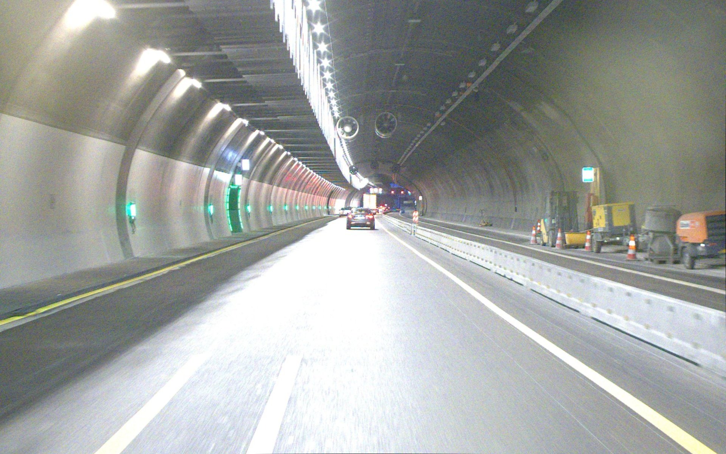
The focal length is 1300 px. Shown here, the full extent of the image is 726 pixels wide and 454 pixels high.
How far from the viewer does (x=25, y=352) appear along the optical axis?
13.1 meters

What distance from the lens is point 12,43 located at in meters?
20.0

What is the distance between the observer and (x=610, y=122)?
50.0 meters

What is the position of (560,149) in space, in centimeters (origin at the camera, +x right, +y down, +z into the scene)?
(1003, -365, 6514)

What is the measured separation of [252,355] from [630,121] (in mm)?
36337

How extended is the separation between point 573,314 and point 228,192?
4182 centimetres

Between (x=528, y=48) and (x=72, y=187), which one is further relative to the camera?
(x=528, y=48)

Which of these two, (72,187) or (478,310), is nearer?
(478,310)

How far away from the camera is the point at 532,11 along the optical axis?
41151 mm

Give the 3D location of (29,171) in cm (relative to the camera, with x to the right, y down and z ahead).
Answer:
(-613, -93, 2396)

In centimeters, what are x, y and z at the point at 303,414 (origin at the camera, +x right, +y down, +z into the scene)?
(-42, 138, 938)

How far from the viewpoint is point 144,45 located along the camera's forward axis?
2801 centimetres

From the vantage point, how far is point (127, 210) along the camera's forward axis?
111 ft

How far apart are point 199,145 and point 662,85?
15.8 m

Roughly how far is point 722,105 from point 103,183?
16890 mm

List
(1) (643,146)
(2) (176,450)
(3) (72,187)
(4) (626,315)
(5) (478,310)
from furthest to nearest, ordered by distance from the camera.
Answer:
1. (1) (643,146)
2. (3) (72,187)
3. (5) (478,310)
4. (4) (626,315)
5. (2) (176,450)

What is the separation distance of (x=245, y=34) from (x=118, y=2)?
481 cm

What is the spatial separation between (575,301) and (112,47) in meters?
11.3

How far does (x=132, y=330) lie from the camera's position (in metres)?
15.4

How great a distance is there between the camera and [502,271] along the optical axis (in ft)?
96.5

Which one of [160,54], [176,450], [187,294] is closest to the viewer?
[176,450]

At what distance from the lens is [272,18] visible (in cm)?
2580

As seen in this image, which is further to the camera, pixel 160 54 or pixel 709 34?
pixel 709 34
